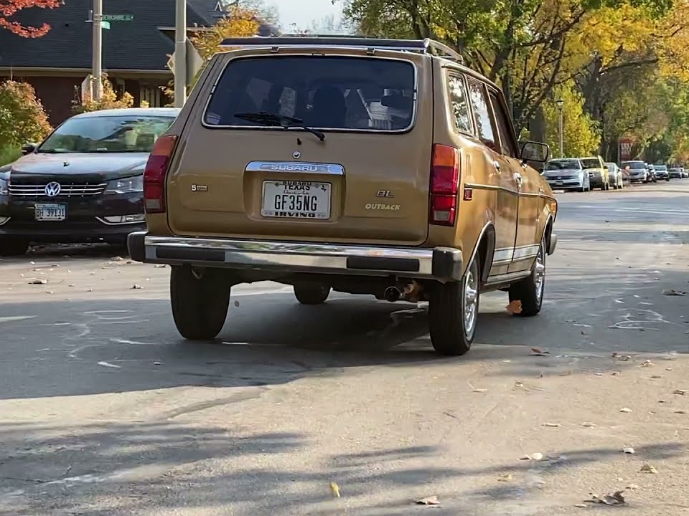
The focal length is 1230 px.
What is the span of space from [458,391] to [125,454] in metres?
2.15

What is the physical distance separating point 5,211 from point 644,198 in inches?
1123

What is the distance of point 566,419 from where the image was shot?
5.96m

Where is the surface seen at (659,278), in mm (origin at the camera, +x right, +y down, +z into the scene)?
(3249, 211, 12776)

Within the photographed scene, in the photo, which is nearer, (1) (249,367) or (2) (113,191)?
(1) (249,367)

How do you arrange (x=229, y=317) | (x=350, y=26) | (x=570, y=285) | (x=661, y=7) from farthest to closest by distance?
(x=350, y=26), (x=661, y=7), (x=570, y=285), (x=229, y=317)

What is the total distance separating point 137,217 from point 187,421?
26.7ft

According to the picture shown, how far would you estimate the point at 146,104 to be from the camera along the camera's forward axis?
40788mm

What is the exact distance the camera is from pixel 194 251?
7141 millimetres

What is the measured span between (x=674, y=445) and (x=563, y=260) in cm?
909

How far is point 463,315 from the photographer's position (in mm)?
7413

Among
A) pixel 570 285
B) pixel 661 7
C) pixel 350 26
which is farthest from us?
pixel 350 26

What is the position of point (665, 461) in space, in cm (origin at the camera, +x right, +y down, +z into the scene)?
(135, 86, 520)

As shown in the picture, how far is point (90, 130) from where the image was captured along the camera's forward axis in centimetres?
1483

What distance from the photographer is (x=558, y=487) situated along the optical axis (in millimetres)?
4747

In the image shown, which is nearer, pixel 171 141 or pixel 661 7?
pixel 171 141

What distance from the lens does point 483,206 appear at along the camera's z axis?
24.7 feet

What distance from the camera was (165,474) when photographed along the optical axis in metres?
4.73

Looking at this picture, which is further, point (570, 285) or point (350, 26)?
point (350, 26)

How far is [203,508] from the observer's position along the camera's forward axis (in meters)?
4.33

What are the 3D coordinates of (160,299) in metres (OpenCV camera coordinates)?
(-1.52, 0.34, 10.14)

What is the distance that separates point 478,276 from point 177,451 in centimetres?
322

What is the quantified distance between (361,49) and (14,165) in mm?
7301
